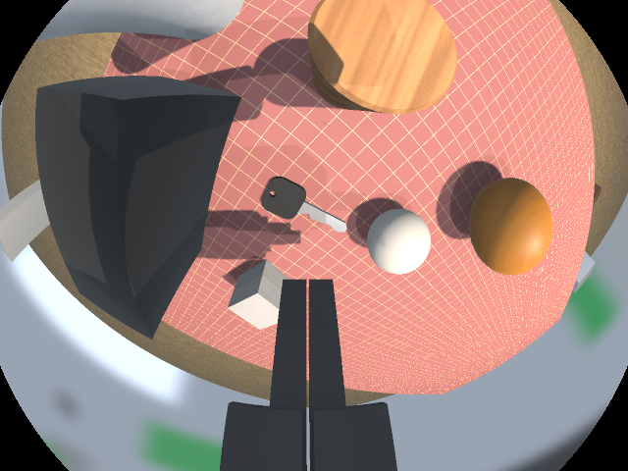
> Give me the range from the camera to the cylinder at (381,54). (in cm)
3.4 cm
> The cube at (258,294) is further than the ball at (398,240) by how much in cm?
2.6 cm
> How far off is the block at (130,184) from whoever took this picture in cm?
4.1 cm
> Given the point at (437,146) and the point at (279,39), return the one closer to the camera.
the point at (279,39)
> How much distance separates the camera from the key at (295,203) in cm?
12.7 cm
